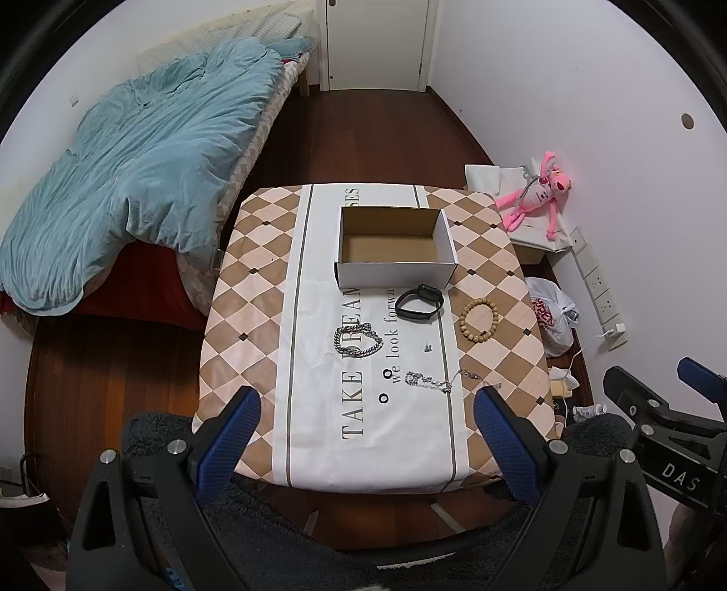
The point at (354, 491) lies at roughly 32.6 centimetres from the camera.
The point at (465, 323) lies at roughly 42.3 centimetres from the camera.
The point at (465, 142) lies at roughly 149.4 centimetres from the camera.
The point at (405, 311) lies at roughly 42.1 centimetres from the camera.
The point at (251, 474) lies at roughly 31.3 centimetres from the camera.
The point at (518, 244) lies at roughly 86.1 centimetres from the camera.
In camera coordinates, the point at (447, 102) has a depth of 162.9 centimetres.
